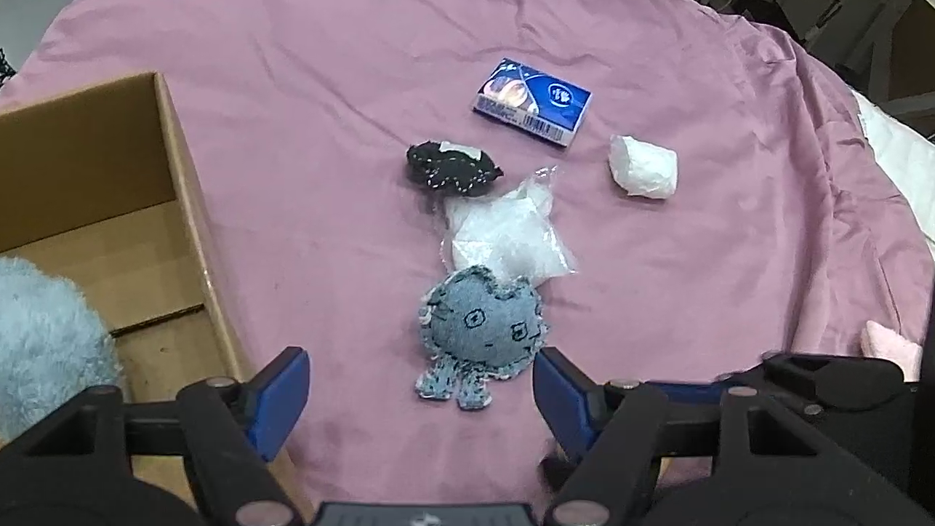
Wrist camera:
**Question:** From the camera, how far is the white wad in m? Reply in plain English.
**Answer:** 0.325 meters from the camera.

**Question:** Which is closest to the camera between the fluffy light-blue plush and the blue tissue pack? Reply in plain English.
**Answer:** The fluffy light-blue plush, it seems.

**Question:** Which is at a greater distance from the camera, the cardboard box or the black pouch? Reply in plain English.
**Answer:** The black pouch is further away.

**Question:** Report the point-to-point distance between the white wad at (644, 167) and the blue tissue pack at (533, 102). I need it in m. Reply in plain English.
**Answer:** approx 0.089 meters

**Question:** Work out how long the blue tissue pack is. I need it in m. Reply in plain English.
**Answer:** About 0.074 meters.

